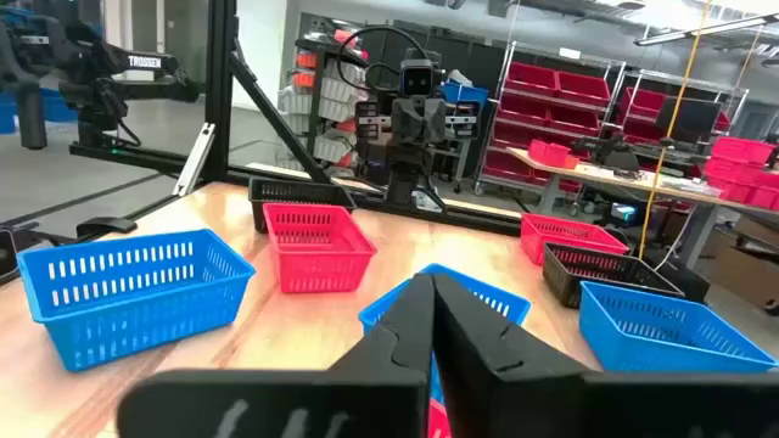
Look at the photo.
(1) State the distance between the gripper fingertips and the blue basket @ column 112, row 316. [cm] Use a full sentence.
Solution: Measured from the fingertips, the blue basket @ column 112, row 316 is 27.1 cm away.
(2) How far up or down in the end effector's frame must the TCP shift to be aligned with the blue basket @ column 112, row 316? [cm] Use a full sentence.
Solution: The TCP, moving up or down in the gripper's frame to center on the blue basket @ column 112, row 316, needs to go 10.4 cm down.
